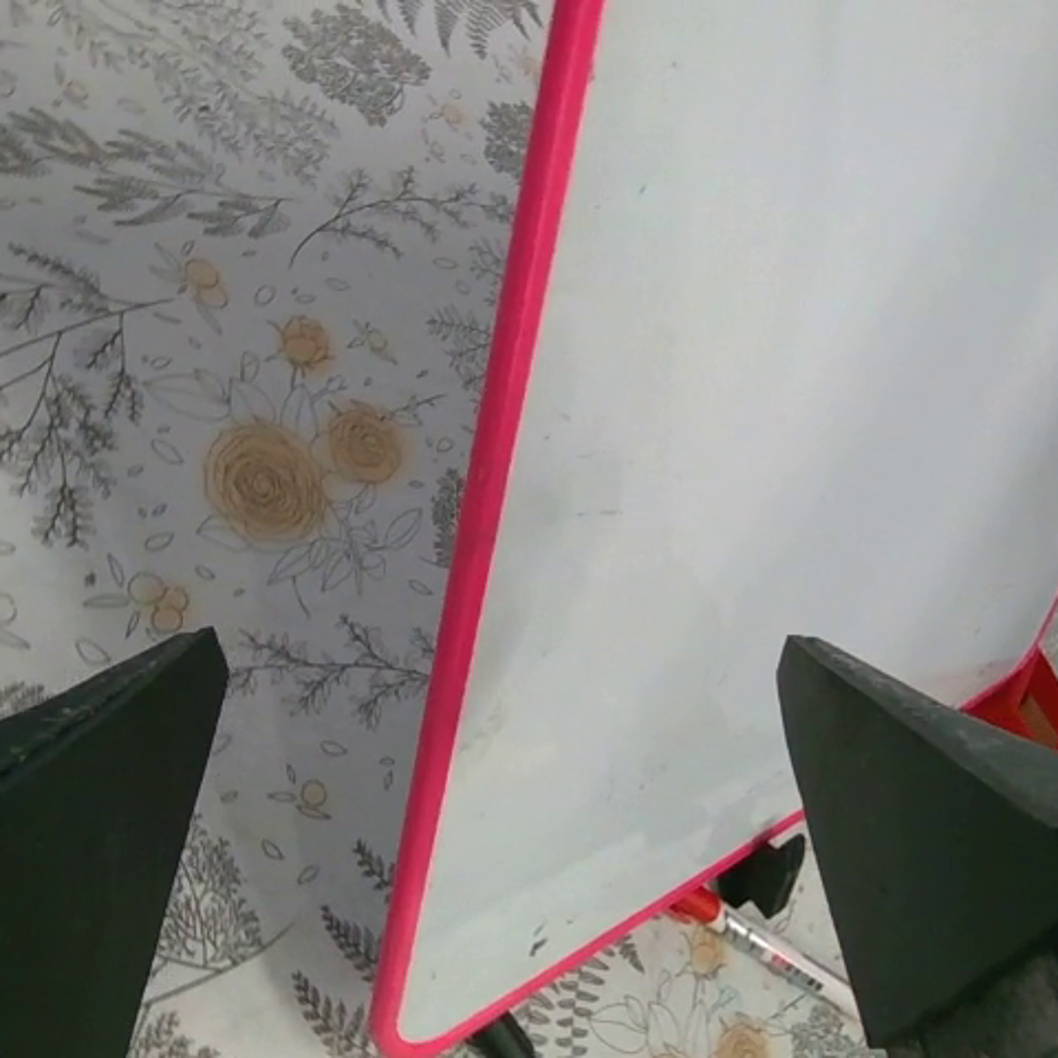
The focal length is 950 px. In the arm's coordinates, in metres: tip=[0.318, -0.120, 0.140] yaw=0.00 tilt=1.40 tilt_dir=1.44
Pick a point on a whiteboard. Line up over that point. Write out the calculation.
Whiteboard: at (884, 236)
Where the gripper would land: (191, 799)
Error right in the image ≈ 0.077 m
Error up in the image ≈ 0.104 m
Image right, in the arm's axes = (cos(yaw), sin(yaw)) = (cos(0.00), sin(0.00)) = (1.000, 0.000)
Image up, in the arm's axes = (-sin(yaw), cos(yaw)) = (0.000, 1.000)
Move = error right × image right + error up × image up = 0.077 × (1.000, 0.000) + 0.104 × (0.000, 1.000) = (0.077, 0.104) m
New position = tip + move = (0.318, -0.120) + (0.077, 0.104) = (0.395, -0.016) m
Length of the move = √(0.077² + 0.104²) = 0.129 m
Lined up already (within 0.02 m)? 0.129 ≥ 0.02, so no
